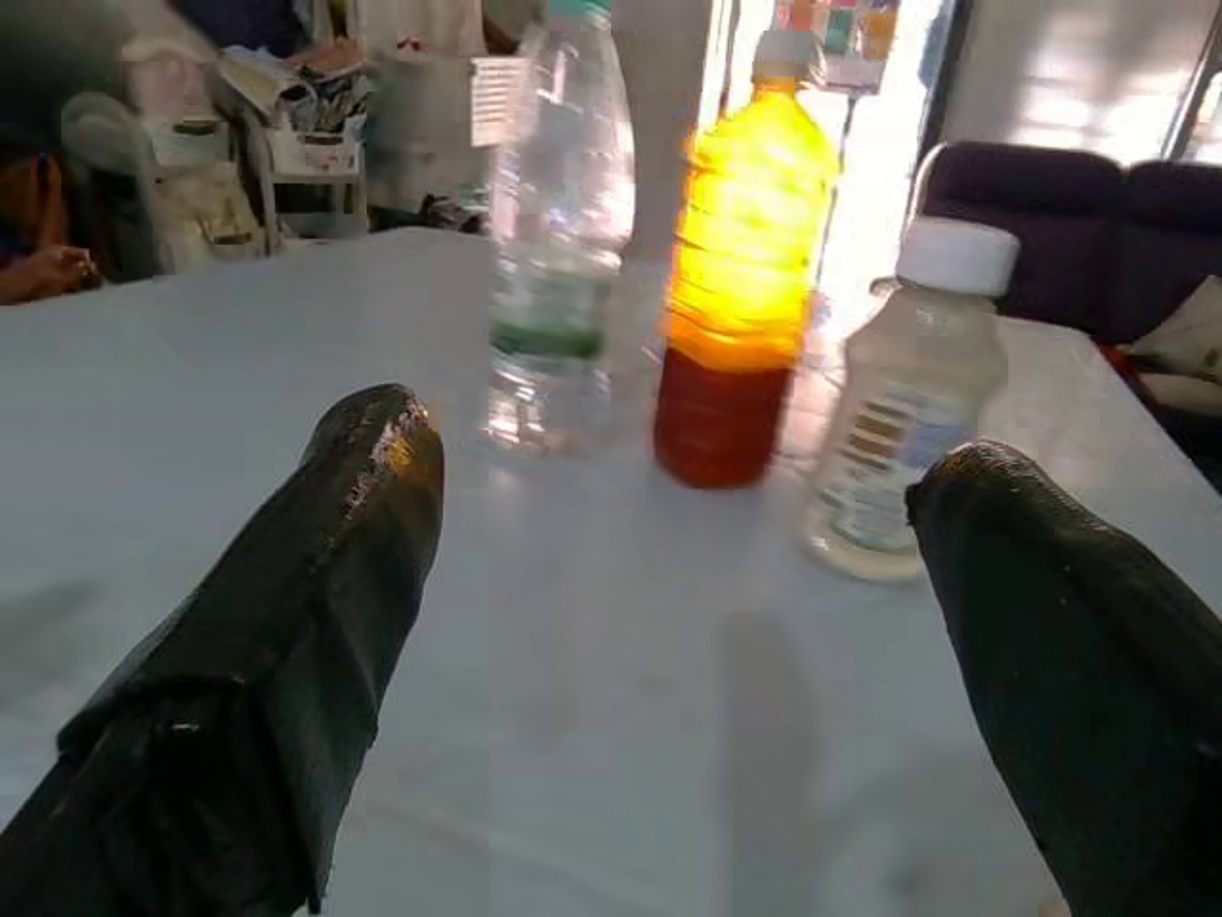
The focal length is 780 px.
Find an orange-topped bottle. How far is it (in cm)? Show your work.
Position in the image: (766, 167)
Edges: (676, 247), (812, 268)
Apparent size = √((812 − 676)² + (268 − 247)²) = 138 px
True size ≈ 5.9 cm
Depth = focal length × true size / apparent size = 780 × 5.9 / 138 = 33.3 cm
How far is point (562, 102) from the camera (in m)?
0.319
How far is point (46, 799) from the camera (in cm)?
6.1
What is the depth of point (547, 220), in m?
0.336
